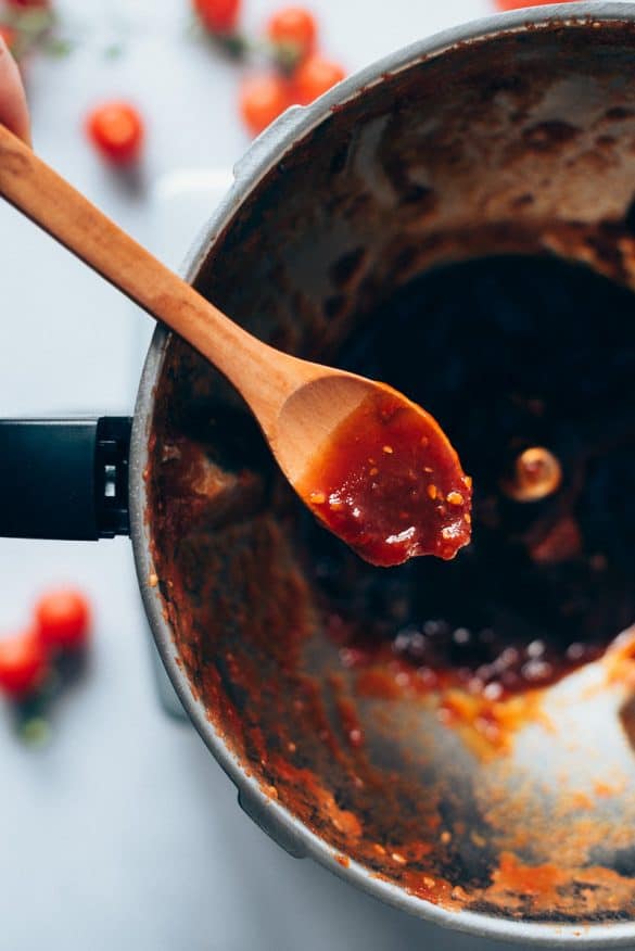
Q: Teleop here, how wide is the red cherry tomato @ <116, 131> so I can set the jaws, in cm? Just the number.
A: 2.7
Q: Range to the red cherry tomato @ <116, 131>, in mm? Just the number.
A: 676
